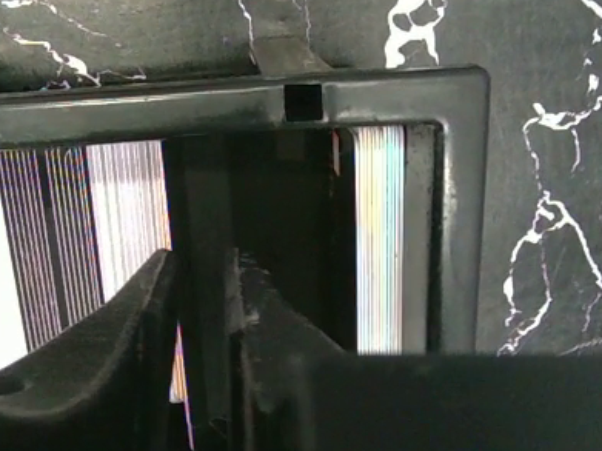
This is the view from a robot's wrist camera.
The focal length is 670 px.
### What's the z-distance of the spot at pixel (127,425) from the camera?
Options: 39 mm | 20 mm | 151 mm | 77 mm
77 mm

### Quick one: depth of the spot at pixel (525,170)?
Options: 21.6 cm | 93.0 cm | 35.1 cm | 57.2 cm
21.6 cm

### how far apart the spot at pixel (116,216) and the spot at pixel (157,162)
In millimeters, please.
20 mm

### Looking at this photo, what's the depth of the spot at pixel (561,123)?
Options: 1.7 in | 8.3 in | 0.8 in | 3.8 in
8.3 in

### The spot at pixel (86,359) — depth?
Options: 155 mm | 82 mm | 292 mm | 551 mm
82 mm

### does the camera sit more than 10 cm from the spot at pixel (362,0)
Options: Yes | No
Yes

